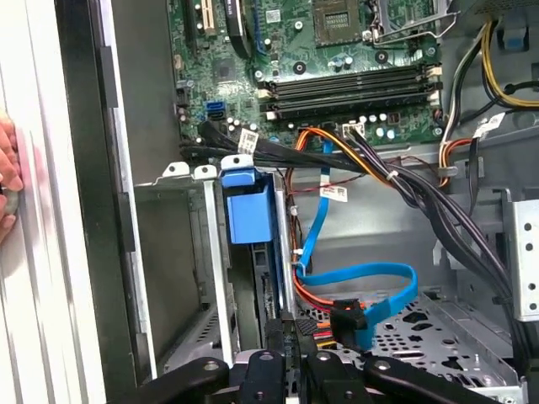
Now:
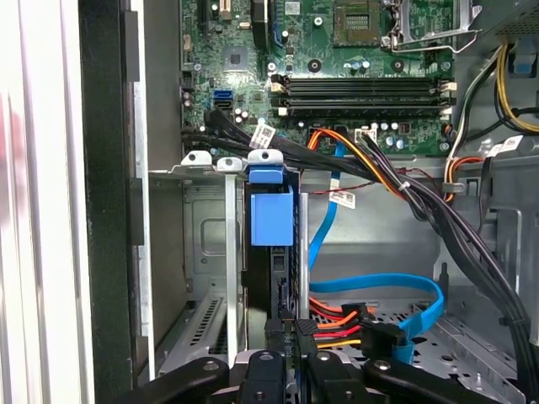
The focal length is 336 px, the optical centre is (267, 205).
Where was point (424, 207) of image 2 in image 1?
[414, 194]
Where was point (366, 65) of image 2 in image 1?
[350, 60]
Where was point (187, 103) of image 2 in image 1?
[182, 118]
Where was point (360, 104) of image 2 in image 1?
[347, 100]
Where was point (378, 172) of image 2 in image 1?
[365, 164]
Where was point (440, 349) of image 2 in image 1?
[443, 334]
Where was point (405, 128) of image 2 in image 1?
[395, 118]
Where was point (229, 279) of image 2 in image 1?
[216, 277]
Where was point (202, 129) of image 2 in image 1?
[198, 140]
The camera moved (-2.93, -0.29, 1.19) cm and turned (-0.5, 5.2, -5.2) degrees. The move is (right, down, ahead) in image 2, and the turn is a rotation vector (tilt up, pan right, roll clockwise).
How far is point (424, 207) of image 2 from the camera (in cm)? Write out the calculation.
Match in image 1: (414, 194)
Lens distortion: small
Without the rotation = (414, 194) rotated by (0.5, -5.2, 5.2) degrees = (380, 203)
Parallax in x = 380 − 424 = -44 px
Pixels from centre = 380 − 267 = 113 px
Depth = (focal length × move right − pixels from centre × move ahead) ÷ parallax = (336 × (-2.93) − 113 × 1.19) ÷ (-44) = (-984.48 − 134.47) ÷ (-44) = -1118.95 ÷ (-44) = 25.4 cm
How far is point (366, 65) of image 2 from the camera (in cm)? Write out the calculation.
Match in image 1: (350, 60)
Lens distortion: small
Without the rotation = (350, 60) rotated by (0.5, -5.2, 5.2) degrees = (331, 66)
Parallax in x = 331 − 366 = -35 px
Pixels from centre = 331 − 267 = 64 px
Depth = (focal length × move right − pixels from centre × move ahead) ÷ parallax = (336 × (-2.93) − 64 × 1.19) ÷ (-35) = (-984.48 − 76.16) ÷ (-35) = -1060.64 ÷ (-35) = 30.3 cm
